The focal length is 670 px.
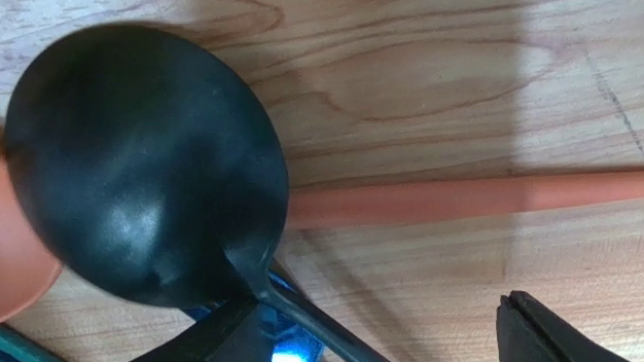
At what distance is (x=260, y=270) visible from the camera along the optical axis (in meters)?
0.132

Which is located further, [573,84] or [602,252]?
[602,252]

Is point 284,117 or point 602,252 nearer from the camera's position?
point 284,117

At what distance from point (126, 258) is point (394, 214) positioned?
0.181 feet

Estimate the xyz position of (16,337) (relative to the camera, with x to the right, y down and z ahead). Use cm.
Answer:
(-7.0, 3.7, 15.9)

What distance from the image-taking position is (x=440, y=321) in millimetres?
160

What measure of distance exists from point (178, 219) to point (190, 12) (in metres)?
0.036

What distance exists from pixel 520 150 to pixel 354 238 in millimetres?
40

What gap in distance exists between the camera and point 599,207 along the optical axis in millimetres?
144

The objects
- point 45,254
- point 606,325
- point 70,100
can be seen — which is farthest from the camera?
point 606,325

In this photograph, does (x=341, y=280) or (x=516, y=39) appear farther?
(x=341, y=280)

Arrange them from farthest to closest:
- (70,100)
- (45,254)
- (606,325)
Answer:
(606,325) → (45,254) → (70,100)

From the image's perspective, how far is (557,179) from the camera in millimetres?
138

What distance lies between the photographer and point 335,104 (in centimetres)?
12.9

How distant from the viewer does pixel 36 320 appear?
6.14 inches

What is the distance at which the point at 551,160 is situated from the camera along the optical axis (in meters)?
0.137

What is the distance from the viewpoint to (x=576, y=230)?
0.147 meters

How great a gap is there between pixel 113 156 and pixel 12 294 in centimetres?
4.5

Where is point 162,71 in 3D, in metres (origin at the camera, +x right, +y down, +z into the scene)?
(-0.027, -0.018, 0.118)

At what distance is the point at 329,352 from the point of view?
0.166 m

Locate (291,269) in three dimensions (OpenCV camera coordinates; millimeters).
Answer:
(-6, 20, 151)

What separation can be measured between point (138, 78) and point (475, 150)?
0.217ft

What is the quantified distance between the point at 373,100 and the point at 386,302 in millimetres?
53
